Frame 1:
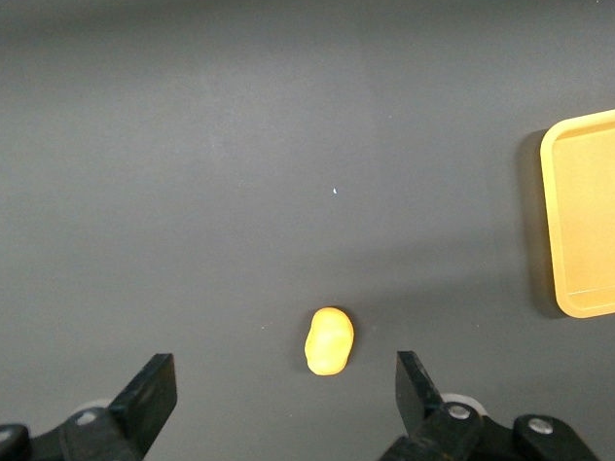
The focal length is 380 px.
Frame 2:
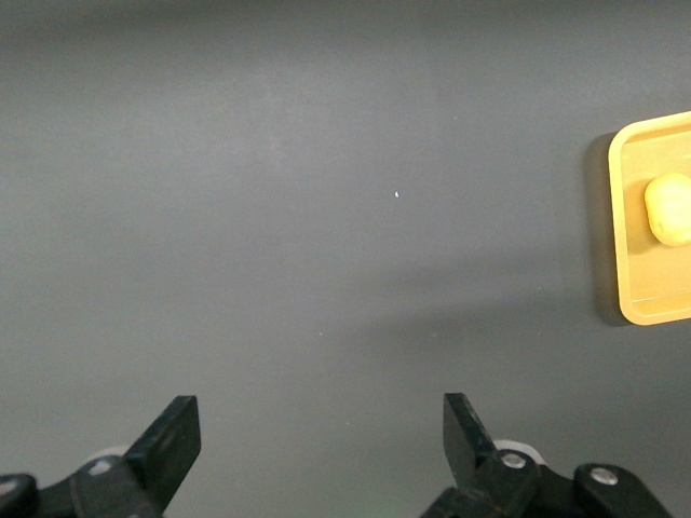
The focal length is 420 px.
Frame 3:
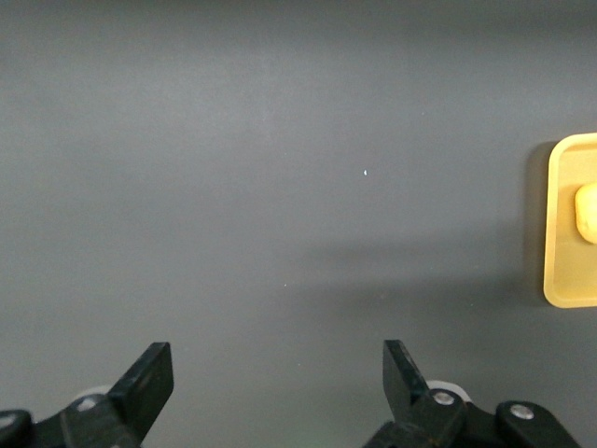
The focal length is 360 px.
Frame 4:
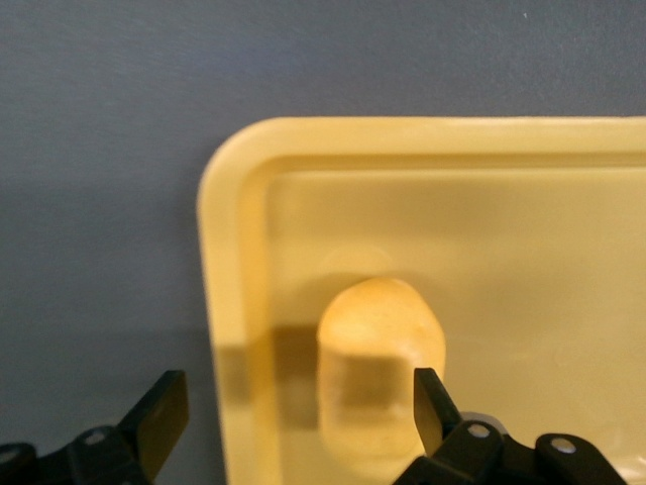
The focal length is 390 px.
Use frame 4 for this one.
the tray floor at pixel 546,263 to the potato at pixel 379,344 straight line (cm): 10.6
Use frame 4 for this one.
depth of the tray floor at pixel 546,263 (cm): 20.7
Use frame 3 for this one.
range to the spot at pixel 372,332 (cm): 60.3
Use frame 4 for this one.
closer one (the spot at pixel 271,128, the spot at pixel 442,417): spot at pixel 442,417
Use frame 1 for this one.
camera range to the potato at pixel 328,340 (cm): 48.9
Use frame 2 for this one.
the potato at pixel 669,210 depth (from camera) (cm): 51.4
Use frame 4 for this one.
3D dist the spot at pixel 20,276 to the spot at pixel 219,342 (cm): 10.6
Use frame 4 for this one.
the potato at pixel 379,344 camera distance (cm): 17.2
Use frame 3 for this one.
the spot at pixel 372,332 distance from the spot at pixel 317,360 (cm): 10.5
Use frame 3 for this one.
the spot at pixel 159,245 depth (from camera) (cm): 58.8
